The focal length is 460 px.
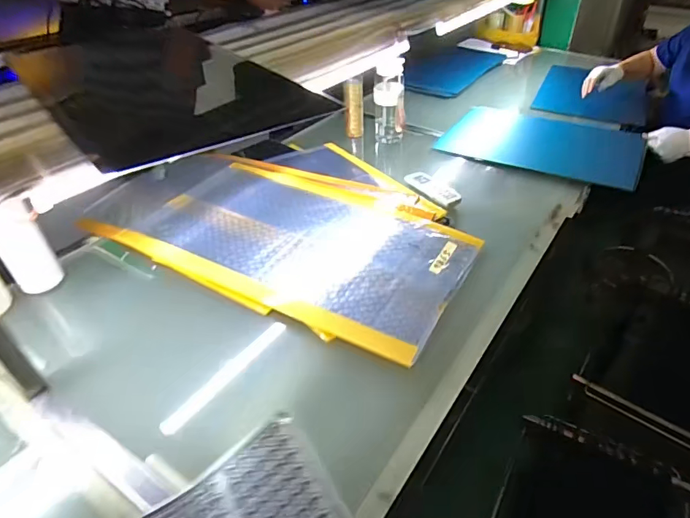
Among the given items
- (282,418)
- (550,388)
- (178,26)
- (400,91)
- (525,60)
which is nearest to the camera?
(282,418)

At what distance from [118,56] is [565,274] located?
5.332 feet

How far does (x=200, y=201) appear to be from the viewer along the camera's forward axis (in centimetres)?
109.0

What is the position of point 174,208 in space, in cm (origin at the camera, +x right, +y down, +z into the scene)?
(-38.2, -11.4, 107.5)

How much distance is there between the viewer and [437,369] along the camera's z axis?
0.682 metres

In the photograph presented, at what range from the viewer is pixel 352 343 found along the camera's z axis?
73.0cm

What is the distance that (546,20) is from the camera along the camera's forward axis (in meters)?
2.196

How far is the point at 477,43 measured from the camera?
2.203 m

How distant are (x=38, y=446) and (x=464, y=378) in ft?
1.925

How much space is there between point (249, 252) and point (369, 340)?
0.330 metres

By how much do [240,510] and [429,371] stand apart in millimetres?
309

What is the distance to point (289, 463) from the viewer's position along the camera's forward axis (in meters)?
0.543

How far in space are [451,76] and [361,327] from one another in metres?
1.442

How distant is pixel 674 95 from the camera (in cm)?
151.3

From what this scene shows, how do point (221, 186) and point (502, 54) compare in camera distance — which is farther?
point (502, 54)

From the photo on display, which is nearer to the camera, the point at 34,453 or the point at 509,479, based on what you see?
the point at 34,453

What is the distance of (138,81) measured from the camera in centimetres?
163.7

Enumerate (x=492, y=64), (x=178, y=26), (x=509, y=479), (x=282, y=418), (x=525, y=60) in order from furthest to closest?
(x=525, y=60) → (x=492, y=64) → (x=178, y=26) → (x=509, y=479) → (x=282, y=418)

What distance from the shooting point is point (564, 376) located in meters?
1.419

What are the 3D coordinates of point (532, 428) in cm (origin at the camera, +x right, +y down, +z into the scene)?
(50.3, 45.3, 119.3)

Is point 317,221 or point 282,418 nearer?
point 282,418

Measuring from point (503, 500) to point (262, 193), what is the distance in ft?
3.113

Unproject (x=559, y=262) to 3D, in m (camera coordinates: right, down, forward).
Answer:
(0.697, 0.011, 1.441)
